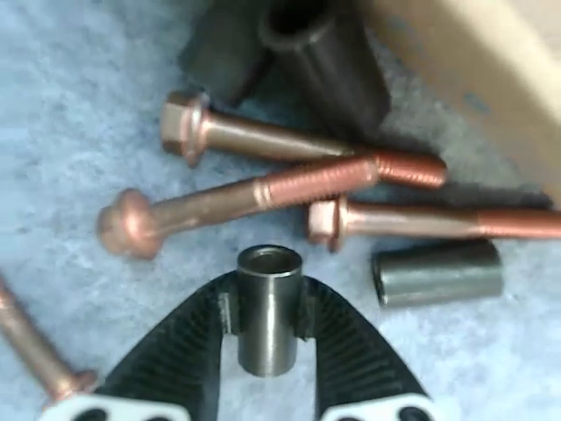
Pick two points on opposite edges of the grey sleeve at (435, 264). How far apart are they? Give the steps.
Actual size ~ 1.8 cm
Edge pixels: (433, 243), (441, 302)
Apparent size = sqrt((441 - 433)**2 + (302 - 243)**2) = 60 px
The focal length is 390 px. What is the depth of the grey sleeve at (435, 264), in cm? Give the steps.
Depth = focal length * actual size / apparent size = 390 * 1.8 / 60 = 11.7 cm
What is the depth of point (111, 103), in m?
0.108
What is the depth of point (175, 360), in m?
0.088
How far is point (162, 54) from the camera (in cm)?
10.3
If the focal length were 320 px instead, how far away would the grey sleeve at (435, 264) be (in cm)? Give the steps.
Depth = focal length * actual size / apparent size = 320 * 1.8 / 60 = 9.6 cm
